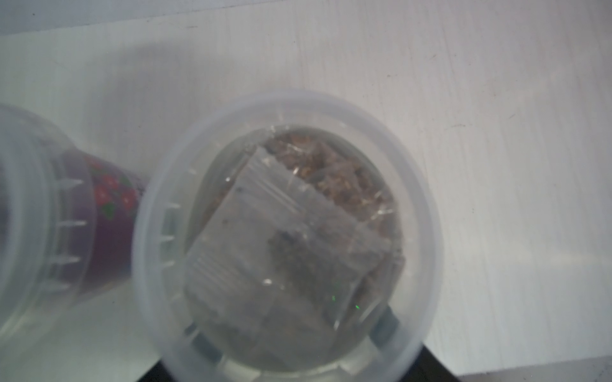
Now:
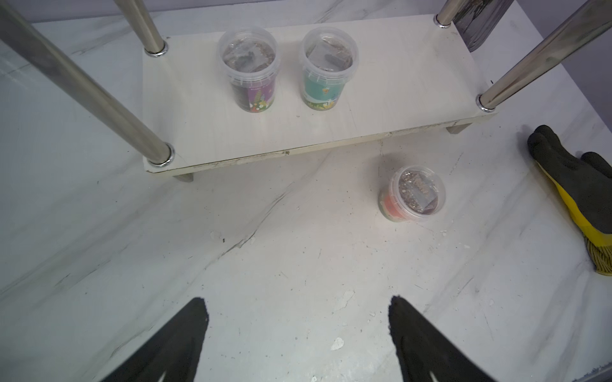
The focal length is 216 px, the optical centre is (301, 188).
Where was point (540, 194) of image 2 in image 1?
out of view
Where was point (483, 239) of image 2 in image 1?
out of view
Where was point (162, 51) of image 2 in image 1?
out of view
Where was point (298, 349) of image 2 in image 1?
out of view
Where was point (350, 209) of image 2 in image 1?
out of view
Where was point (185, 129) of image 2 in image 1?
out of view
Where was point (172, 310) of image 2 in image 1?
out of view
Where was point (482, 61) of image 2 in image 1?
out of view
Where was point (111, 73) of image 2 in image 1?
out of view
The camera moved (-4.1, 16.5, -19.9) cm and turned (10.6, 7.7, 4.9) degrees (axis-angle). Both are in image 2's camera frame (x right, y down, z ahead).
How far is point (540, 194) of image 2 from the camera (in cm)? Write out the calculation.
Match in image 1: out of view, so can't triangulate
Depth by eye ≈ 36.3 cm
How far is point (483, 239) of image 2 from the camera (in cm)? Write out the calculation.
Match in image 1: out of view, so can't triangulate
Depth by eye ≈ 33.0 cm
